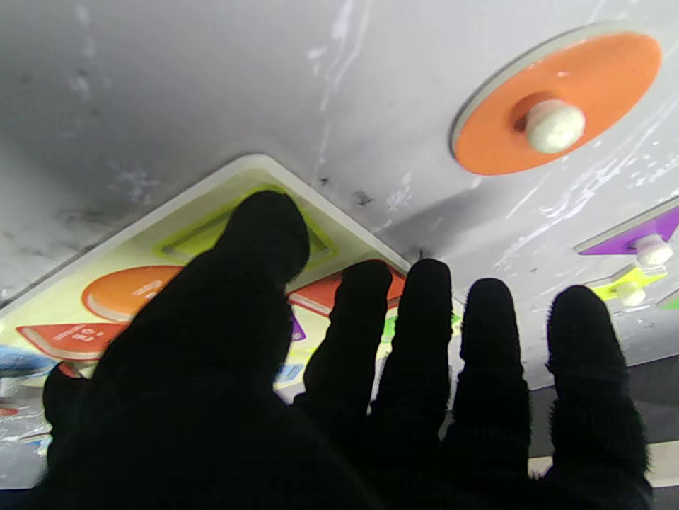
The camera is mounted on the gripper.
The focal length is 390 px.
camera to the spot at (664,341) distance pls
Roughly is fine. About 0.32 metres
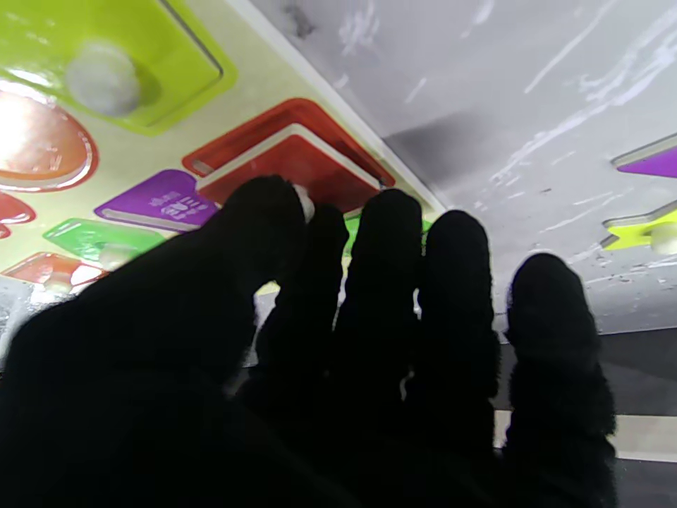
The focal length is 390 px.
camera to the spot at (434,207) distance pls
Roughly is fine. About 0.14 metres
